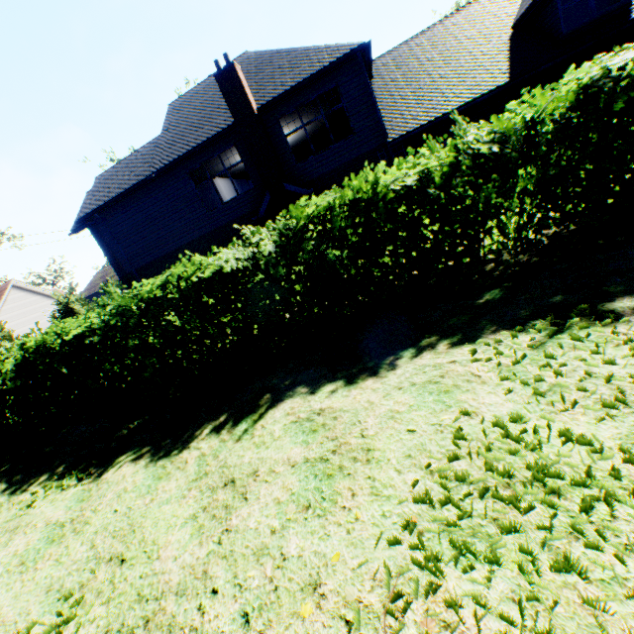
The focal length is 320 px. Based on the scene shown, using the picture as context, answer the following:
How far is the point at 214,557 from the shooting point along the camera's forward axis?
271 centimetres

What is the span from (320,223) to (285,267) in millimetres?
978

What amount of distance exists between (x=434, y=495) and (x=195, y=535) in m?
2.36

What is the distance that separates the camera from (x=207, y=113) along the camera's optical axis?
51.0 ft

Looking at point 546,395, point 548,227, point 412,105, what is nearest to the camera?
point 546,395

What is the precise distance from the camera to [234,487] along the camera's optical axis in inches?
135

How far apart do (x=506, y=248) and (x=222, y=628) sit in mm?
5358

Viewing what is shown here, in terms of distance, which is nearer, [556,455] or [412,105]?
[556,455]

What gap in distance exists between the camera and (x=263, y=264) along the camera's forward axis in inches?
207

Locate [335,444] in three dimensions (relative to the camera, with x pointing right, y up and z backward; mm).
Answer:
(182, -1264, -3146)

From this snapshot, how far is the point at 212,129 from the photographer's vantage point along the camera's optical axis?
1439cm

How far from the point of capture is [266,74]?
47.6 ft

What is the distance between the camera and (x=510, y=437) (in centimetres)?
243

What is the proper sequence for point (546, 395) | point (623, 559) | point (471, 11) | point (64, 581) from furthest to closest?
point (471, 11) > point (64, 581) > point (546, 395) > point (623, 559)

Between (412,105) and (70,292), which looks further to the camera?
(70,292)

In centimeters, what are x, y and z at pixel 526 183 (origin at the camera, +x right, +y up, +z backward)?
(313, 199, -473)

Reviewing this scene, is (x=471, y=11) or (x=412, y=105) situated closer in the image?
(x=412, y=105)

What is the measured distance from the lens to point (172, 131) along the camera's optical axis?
16547 millimetres

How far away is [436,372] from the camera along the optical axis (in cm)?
351

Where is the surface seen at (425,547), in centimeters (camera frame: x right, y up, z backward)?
(68, -144, -198)

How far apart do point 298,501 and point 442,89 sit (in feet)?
51.9

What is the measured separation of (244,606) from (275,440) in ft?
5.45

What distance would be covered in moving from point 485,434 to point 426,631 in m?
1.37
